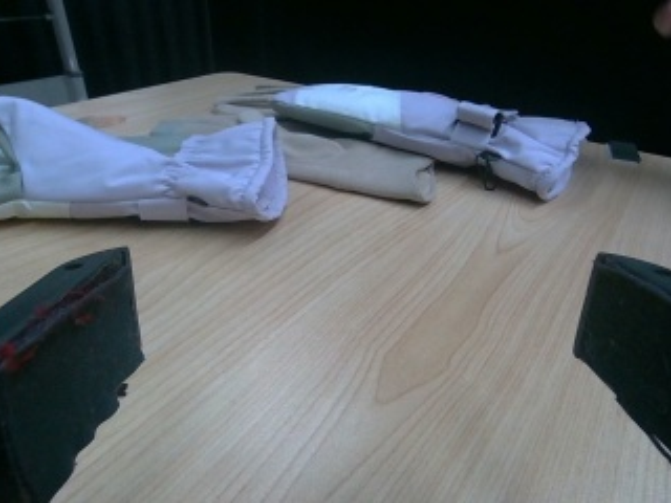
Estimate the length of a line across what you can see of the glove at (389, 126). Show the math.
Physical span ≈ 22.9 cm
Edges: (273, 104), (573, 163)
Span in the image = √((573 − 273)² + (163 − 104)²) = 306 px
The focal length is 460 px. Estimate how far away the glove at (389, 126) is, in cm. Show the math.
Distance = focal length × physical span / span in the image = 460 × 22.9 / 306 = 34.4 cm
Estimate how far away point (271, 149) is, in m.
0.27
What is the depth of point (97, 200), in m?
0.26
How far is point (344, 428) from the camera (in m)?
0.15
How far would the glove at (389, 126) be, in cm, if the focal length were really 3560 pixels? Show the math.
Distance = focal length × physical span / span in the image = 3560 × 22.9 / 306 = 266.4 cm
